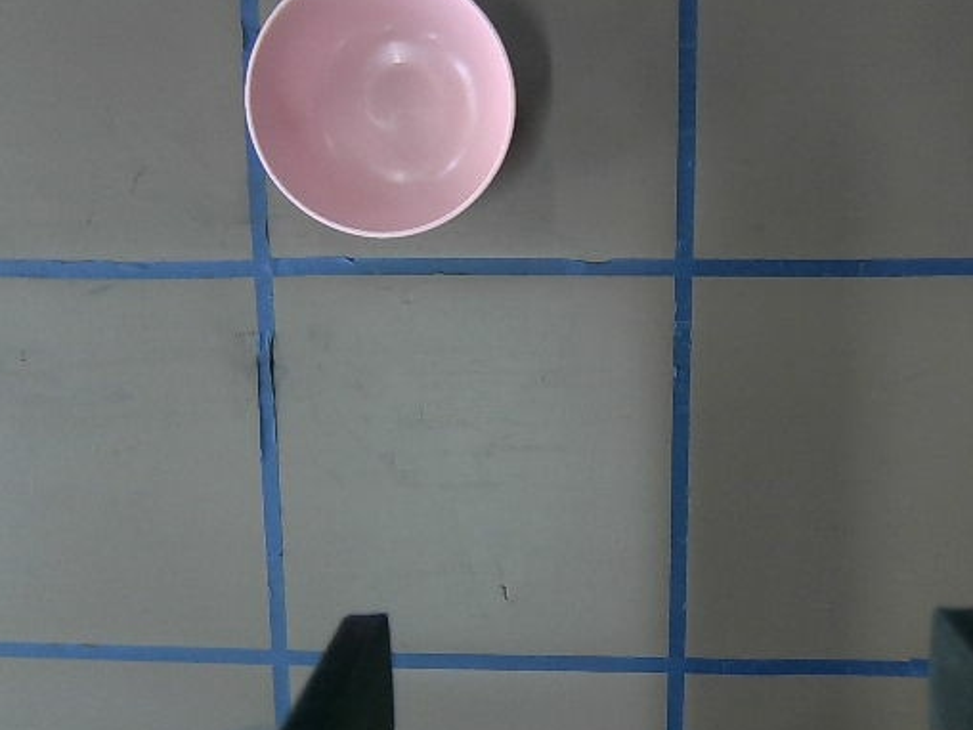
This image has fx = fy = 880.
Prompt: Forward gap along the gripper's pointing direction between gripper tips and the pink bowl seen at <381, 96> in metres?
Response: 0.337

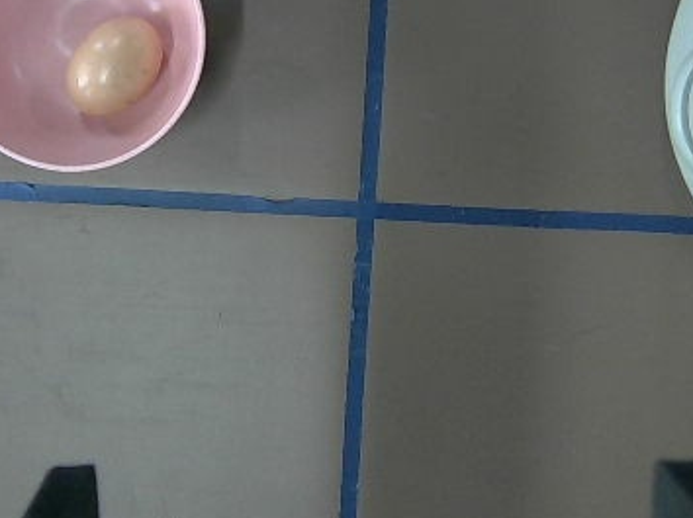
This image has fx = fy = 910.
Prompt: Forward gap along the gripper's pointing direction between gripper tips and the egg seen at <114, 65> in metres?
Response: 0.317

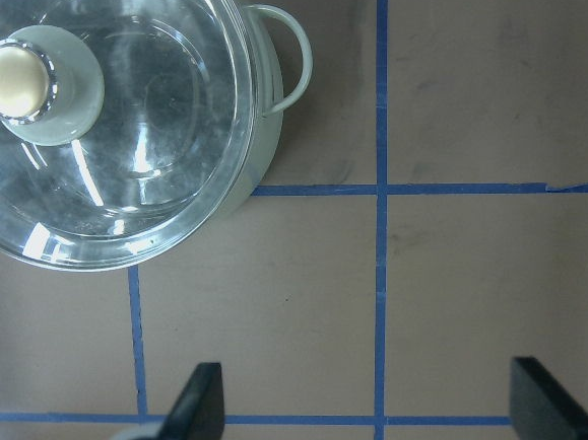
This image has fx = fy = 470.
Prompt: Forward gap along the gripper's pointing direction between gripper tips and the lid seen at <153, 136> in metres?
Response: 0.208

